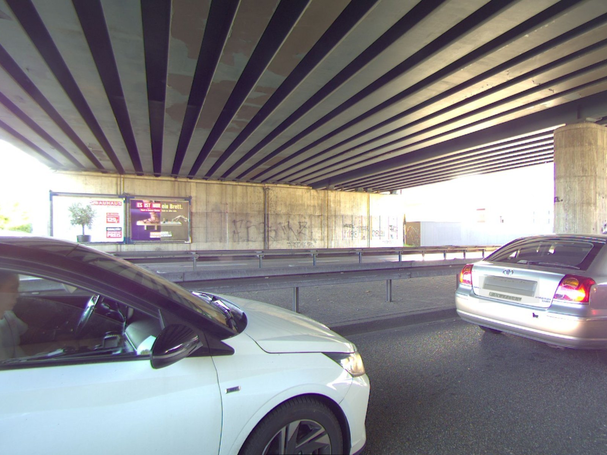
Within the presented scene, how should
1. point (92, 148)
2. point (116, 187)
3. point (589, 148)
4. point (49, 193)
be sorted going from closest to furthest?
1. point (589, 148)
2. point (92, 148)
3. point (49, 193)
4. point (116, 187)

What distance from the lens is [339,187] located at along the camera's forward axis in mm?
32405

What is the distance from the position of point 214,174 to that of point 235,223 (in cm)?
354

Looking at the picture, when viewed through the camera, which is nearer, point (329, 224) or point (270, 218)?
point (270, 218)

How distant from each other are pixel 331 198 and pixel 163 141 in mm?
16681

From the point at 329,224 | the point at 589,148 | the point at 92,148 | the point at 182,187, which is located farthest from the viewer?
the point at 329,224

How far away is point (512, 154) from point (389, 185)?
46.6 ft

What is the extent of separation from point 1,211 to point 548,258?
53.6m

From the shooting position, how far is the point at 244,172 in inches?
991

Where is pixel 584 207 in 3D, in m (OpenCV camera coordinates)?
(9.08, -0.61, 11.93)

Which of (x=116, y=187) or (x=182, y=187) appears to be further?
(x=182, y=187)

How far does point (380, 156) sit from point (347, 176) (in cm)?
855

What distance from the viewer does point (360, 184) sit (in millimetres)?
31893

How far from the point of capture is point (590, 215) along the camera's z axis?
12.0m

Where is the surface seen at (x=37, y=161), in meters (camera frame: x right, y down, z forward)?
(-15.19, -3.61, 21.59)

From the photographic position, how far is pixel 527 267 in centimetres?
423

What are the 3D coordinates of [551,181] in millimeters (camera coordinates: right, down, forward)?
(8496, -1512, 12690)

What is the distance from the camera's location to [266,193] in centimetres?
2771

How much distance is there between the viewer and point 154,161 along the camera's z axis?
24.5 m

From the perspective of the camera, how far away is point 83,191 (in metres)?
21.7

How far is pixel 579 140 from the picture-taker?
12.0m

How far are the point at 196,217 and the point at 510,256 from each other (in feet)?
75.2

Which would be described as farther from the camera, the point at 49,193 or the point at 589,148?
the point at 49,193
